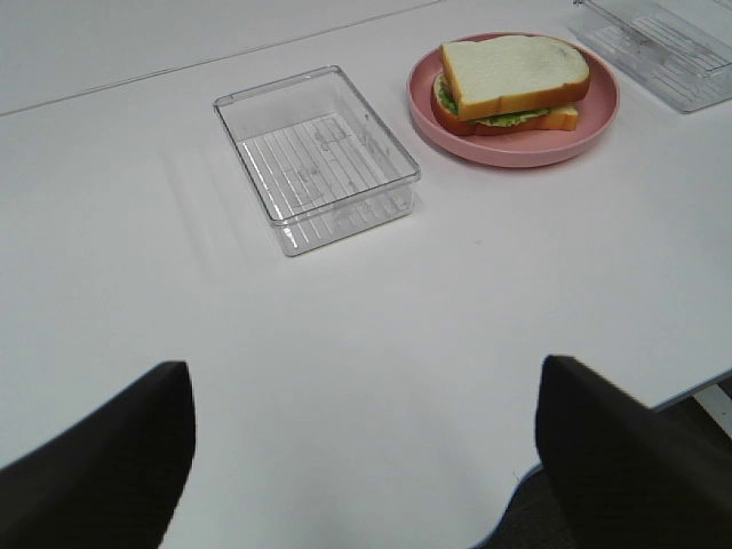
From the look of it, the spot at (x=647, y=398) is 37.8 centimeters from the camera.
distance from the spot at (x=162, y=410) to the spot at (x=335, y=213) is roughly 36.2 centimeters
Along the camera's viewing axis, the spot at (x=335, y=213) is 45.9 centimeters out.
